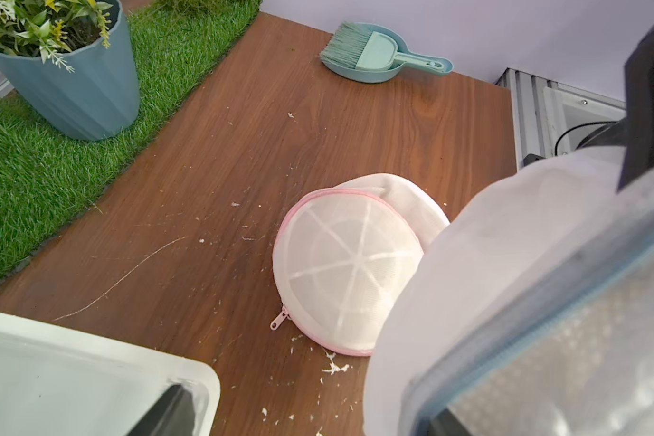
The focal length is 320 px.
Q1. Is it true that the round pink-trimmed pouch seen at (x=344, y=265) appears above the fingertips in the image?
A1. Yes.

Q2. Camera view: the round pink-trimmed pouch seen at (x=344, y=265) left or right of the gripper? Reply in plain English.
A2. For alignment with the round pink-trimmed pouch seen at (x=344, y=265), the direction of travel is right.

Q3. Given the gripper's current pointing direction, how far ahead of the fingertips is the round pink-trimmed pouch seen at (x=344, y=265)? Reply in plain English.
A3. Counting only the direction the gripper points, the round pink-trimmed pouch seen at (x=344, y=265) is ahead of the jaw tips by 192 mm.

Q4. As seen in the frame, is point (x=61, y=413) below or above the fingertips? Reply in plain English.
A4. Point (x=61, y=413) appears below the fingertips in the frame.

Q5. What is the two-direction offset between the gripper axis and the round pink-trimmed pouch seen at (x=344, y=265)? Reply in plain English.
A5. In the gripper frame, pointing the fingers straight at the round pink-trimmed pouch seen at (x=344, y=265) calls for a shift of 50 mm to the right and 97 mm down.

